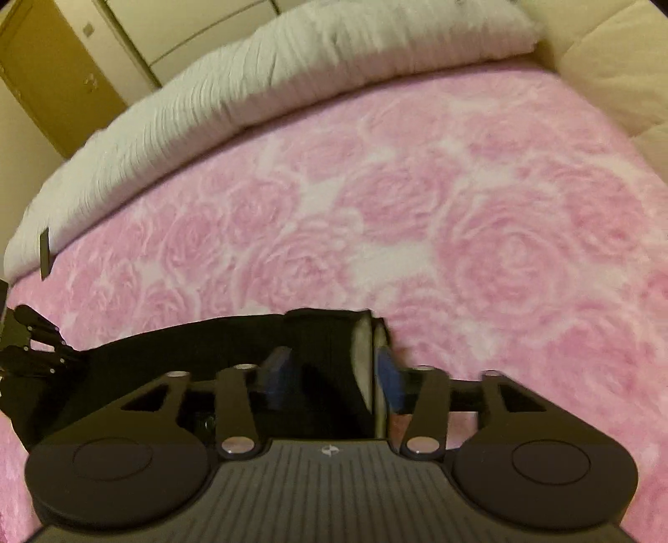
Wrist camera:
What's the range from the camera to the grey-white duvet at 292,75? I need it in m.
Around 0.432 meters.

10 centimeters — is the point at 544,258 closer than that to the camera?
No.

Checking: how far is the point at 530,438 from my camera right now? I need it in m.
Around 0.054 meters.

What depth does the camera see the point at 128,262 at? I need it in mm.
Around 471 millimeters.

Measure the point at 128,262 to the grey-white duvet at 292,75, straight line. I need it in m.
Around 0.436 meters.

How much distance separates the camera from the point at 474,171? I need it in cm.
Around 29.1 centimeters.

